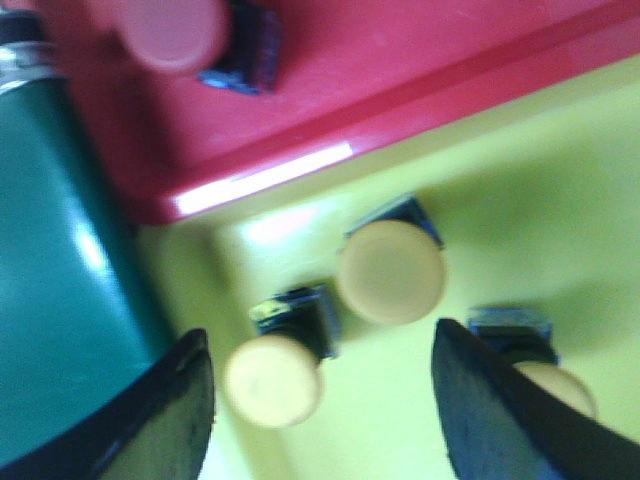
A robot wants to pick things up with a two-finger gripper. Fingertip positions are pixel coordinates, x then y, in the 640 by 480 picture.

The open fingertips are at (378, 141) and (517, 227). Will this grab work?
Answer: No

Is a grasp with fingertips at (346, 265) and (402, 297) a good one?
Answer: No

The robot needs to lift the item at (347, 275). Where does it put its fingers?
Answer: [[320, 249], [469, 260]]

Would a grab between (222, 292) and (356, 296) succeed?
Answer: No

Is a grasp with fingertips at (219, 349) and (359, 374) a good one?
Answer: Yes

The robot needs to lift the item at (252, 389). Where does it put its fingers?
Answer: [[224, 347], [356, 356]]

